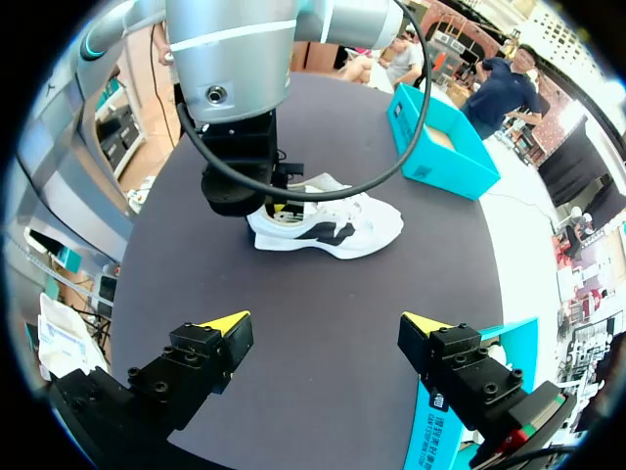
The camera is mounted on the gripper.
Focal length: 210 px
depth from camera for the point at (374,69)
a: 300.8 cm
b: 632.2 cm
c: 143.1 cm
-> c
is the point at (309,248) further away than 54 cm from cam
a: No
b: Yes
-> a
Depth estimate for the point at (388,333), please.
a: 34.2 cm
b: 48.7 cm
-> a
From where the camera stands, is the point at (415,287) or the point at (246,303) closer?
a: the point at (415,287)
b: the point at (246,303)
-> b
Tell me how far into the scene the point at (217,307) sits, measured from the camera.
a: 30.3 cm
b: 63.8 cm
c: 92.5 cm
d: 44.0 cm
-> a
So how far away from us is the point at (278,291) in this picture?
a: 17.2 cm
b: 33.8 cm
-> b
